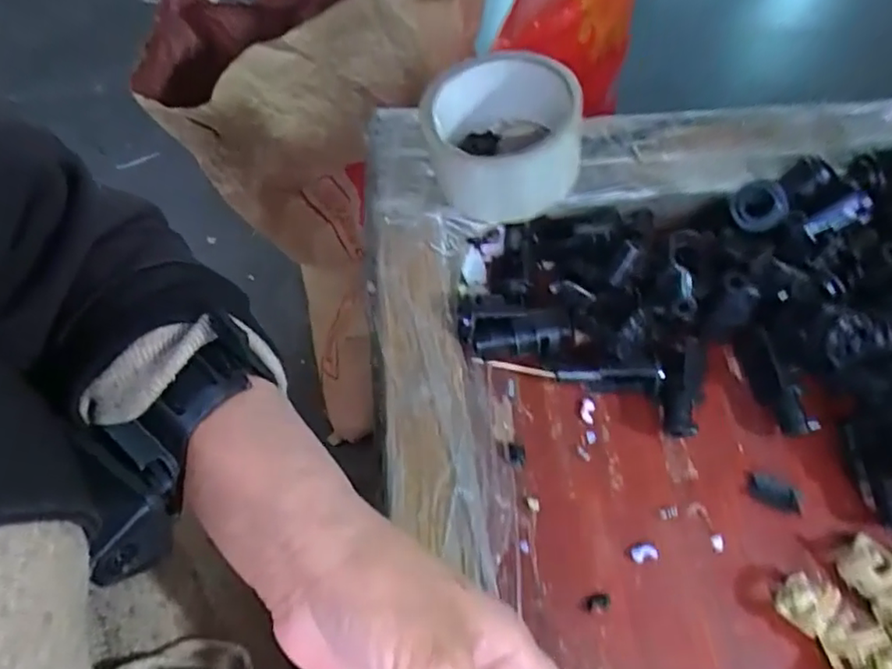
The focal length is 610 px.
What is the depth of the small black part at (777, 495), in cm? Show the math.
Edge pixels: (746, 479), (800, 505)
Physical span ~ 3.0 cm
Span in the image = sqrt((800 - 746)**2 + (505 - 479)**2) = 60 px
Distance = focal length * physical span / span in the image = 610 * 3.0 / 60 = 30.5 cm
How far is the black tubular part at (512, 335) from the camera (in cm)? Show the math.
Edge pixels: (467, 336), (570, 330)
Physical span ~ 5.6 cm
Span in the image = sqrt((570 - 467)**2 + (336 - 330)**2) = 103 px
Distance = focal length * physical span / span in the image = 610 * 5.6 / 103 = 33.2 cm
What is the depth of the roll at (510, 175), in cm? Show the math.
Edge pixels: (497, 52), (497, 224)
Physical span ~ 10.2 cm
Span in the image = 224 - 52 = 172 px
Distance = focal length * physical span / span in the image = 610 * 10.2 / 172 = 36.2 cm
